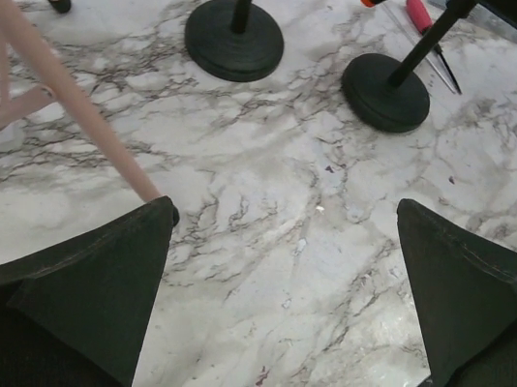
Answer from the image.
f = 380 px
Across the image, toward the pink tripod leg near 6,16, which way does the black round-based holder near 232,38 need to go? Left or right? -> left
Imagine the robot picked up the pink tripod leg near 6,16 and placed it at the black round-based holder near 232,38. Would it have moved the object closer to the camera or farther from the camera? -> farther
